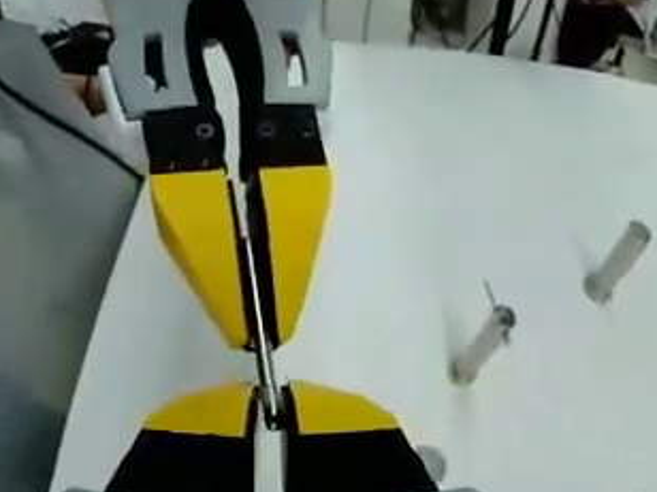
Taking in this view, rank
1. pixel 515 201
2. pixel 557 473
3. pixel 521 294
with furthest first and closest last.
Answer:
pixel 515 201 → pixel 521 294 → pixel 557 473

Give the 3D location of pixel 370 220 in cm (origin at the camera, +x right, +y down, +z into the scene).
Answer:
(3.1, -1.8, 32.8)

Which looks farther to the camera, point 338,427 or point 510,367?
point 510,367

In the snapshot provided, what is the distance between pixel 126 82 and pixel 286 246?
0.07 meters

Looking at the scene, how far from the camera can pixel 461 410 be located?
0.786ft

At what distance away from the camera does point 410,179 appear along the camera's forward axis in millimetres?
362

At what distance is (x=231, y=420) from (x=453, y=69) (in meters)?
0.51

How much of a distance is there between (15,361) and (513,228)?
0.36 m

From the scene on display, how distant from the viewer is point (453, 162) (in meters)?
0.38

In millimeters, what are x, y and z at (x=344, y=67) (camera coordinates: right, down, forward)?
(22, -199, 480)

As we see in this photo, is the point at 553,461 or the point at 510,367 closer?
the point at 553,461

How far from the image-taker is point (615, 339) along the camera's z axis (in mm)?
273

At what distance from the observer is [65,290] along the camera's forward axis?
0.26 metres

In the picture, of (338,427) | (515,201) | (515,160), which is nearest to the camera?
(338,427)

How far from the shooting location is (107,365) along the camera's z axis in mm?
232

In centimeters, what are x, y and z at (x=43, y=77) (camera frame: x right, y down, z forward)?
(-18.7, -10.9, 24.0)

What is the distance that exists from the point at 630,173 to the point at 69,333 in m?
0.53

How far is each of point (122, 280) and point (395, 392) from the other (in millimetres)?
182

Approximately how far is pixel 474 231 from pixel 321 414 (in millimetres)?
262

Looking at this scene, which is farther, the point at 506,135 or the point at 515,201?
the point at 506,135

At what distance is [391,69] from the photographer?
0.49 meters

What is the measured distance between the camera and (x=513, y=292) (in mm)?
296

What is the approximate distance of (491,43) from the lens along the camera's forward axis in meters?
0.78
